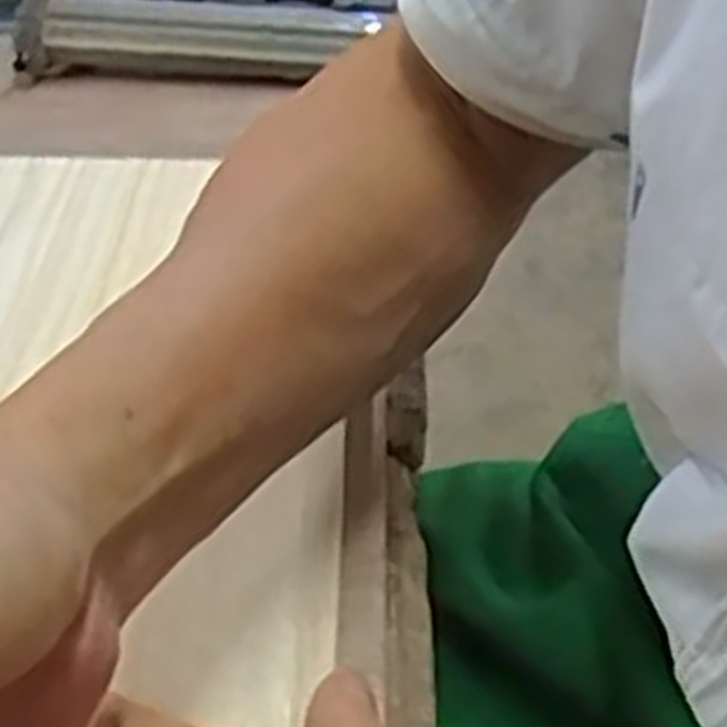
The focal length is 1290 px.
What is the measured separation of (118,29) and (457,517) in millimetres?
298

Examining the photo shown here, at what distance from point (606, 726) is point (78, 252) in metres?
0.257

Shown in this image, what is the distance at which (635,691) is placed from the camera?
0.344 m

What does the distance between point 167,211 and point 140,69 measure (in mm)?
133

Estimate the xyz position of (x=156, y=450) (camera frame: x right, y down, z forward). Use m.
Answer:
(-0.044, 0.019, 0.277)

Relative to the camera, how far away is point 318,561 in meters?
0.355

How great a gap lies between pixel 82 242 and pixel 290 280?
18.3cm

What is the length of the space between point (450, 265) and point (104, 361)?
118 mm

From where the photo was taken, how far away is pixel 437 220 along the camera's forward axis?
36.3cm

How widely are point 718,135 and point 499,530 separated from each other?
21.4 cm

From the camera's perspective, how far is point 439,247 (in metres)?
0.362

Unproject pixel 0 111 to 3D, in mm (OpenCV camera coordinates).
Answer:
(-161, -112, 589)

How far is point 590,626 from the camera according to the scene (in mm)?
363

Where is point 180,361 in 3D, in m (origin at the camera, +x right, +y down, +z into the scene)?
(-0.041, 0.000, 0.294)

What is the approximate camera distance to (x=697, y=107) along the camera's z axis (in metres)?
0.257

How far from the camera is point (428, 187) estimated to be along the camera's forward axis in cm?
36.4

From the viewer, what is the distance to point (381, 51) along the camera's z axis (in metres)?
0.382

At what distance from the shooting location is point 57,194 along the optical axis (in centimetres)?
51.0
